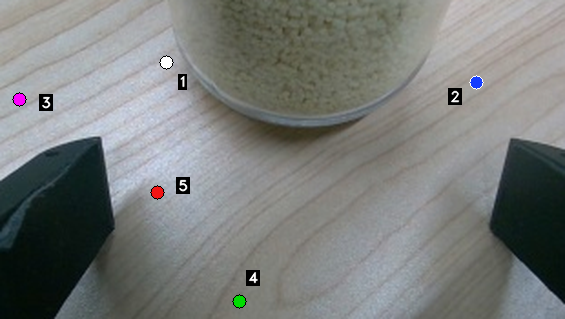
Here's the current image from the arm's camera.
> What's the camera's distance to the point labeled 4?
around 10.2 centimeters
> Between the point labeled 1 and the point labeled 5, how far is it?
around 4.4 centimeters
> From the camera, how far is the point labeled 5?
around 11.2 centimeters
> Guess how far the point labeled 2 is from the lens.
around 12.8 centimeters
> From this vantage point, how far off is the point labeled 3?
around 12.0 centimeters
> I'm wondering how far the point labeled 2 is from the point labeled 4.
around 9.9 centimeters
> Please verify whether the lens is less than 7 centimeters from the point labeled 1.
no
